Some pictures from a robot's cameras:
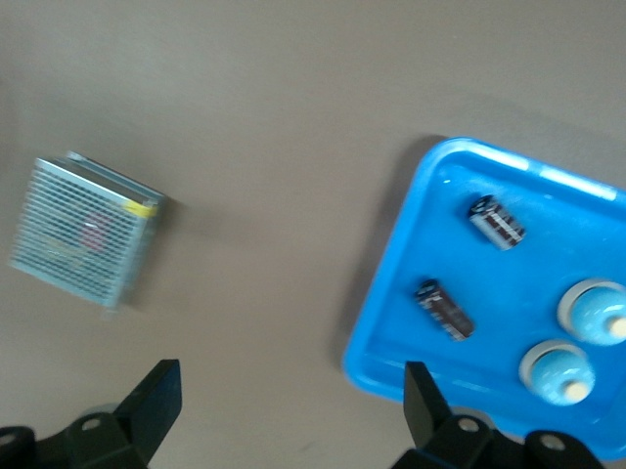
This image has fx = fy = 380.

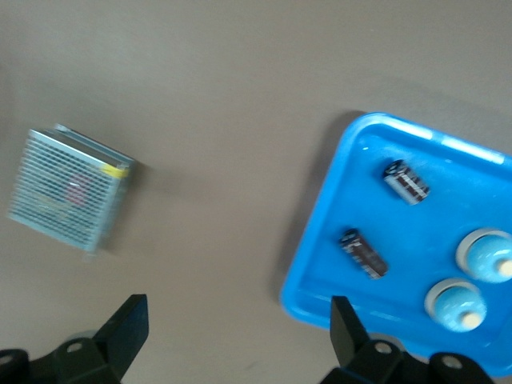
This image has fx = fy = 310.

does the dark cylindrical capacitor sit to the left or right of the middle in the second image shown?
Right.

